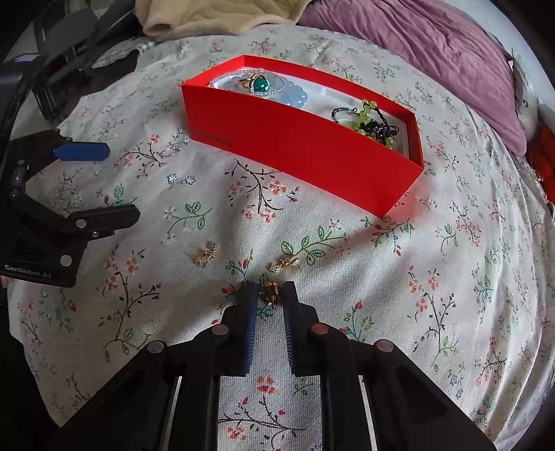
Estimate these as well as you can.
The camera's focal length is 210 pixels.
The floral cloth at pixel (434, 277) and the surface at (355, 79): how much farther off is the second one?

Seen from the camera, the surface at (355, 79) lies further off than the floral cloth at pixel (434, 277) by about 12.8 centimeters.

The green stone at pixel (258, 83) and the surface at (99, 138): how much farther off is the second one?

Seen from the camera, the surface at (99, 138) lies further off than the green stone at pixel (258, 83) by about 2.8 centimeters.

The surface at (253, 411) and the surface at (271, 215): how much farther off is the second one?

Seen from the camera, the surface at (271, 215) lies further off than the surface at (253, 411) by about 5.5 centimeters.

